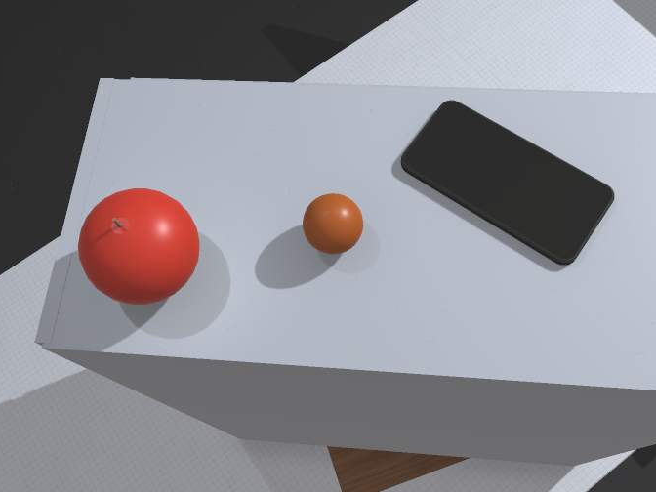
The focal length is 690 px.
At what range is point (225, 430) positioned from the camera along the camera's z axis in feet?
3.198

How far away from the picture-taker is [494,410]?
585 mm

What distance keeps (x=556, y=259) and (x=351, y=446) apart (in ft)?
2.176

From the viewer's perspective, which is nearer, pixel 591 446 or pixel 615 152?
pixel 615 152

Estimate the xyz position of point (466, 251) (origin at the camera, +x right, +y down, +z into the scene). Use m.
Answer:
(0.099, 0.004, 0.491)

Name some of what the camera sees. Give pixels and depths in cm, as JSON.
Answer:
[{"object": "ball", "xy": [333, 224], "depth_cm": 46.4}, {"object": "phone", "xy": [508, 182], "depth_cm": 49.8}]

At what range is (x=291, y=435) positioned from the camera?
3.191 ft

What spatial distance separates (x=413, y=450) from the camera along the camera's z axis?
102.6cm

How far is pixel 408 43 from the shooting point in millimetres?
1347

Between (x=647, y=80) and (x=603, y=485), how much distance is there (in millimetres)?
1081

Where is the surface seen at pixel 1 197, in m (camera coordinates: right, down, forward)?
(-1.067, -0.158, 2.283)

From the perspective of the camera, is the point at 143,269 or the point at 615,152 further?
the point at 615,152

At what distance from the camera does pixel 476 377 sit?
1.503ft

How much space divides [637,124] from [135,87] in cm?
39.7

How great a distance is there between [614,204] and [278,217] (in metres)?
0.245

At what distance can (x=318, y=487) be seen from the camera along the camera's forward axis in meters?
1.066

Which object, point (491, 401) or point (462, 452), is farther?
point (462, 452)

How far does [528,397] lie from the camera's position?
512mm
